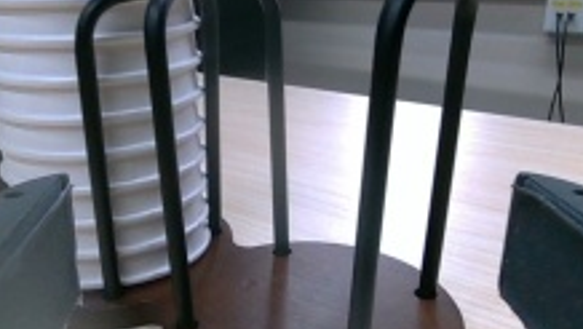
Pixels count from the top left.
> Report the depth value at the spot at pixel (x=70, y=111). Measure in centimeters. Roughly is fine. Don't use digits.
Twenty centimetres.
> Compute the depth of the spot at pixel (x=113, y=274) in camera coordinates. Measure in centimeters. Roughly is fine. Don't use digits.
Twenty-two centimetres.
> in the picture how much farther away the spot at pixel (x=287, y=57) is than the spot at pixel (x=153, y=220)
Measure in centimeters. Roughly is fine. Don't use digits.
One hundred fifty-one centimetres.
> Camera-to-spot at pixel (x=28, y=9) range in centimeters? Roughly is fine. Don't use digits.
Nineteen centimetres.
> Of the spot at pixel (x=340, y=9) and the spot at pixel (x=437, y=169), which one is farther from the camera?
The spot at pixel (x=340, y=9).
